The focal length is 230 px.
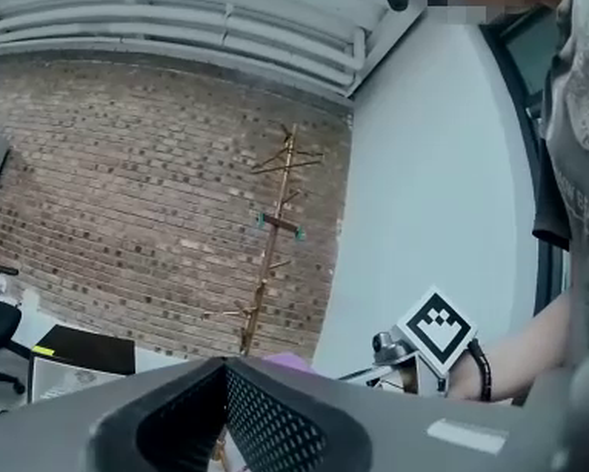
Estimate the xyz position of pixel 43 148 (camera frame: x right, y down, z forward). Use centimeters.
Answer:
(-167.3, -67.1, 96.1)

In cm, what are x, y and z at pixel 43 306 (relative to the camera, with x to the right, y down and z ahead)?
(-153.1, 45.1, 86.9)

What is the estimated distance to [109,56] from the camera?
1209 mm

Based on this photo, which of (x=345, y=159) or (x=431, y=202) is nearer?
(x=431, y=202)

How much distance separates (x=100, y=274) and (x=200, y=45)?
1757 mm

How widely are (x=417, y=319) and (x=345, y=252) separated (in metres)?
1.41

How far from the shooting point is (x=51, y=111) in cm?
99.4

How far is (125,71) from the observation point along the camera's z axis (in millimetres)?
1251

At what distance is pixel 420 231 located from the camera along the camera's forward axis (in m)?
1.07

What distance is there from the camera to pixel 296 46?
52.69 inches

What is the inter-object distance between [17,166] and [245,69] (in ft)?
6.21

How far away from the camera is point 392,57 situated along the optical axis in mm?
1467

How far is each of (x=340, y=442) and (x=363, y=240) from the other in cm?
146.1

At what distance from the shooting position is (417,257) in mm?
1051

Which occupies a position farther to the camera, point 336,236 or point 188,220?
point 336,236

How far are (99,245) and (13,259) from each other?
0.69 meters

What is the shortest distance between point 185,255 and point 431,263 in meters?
1.27

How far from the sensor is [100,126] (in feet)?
3.77

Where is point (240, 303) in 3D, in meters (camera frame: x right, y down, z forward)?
(-0.321, 0.423, 1.381)

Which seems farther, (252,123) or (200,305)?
(252,123)

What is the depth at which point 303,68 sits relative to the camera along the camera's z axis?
59.87 inches
